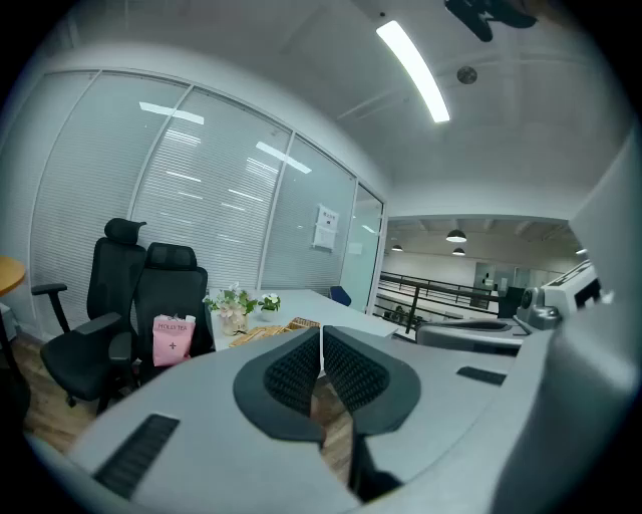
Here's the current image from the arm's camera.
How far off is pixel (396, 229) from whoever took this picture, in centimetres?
about 442.2 cm

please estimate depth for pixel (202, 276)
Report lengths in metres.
about 0.920 m

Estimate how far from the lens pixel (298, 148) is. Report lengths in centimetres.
about 144.9 cm

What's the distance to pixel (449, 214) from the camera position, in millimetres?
about 2008 mm

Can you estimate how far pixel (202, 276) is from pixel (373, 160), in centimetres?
about 303.6 cm

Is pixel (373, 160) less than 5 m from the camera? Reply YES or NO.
YES

